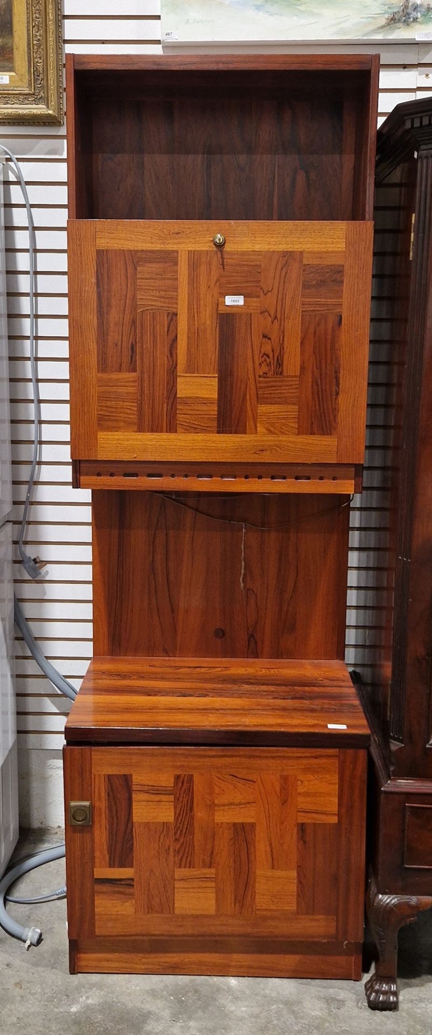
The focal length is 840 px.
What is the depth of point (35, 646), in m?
2.521
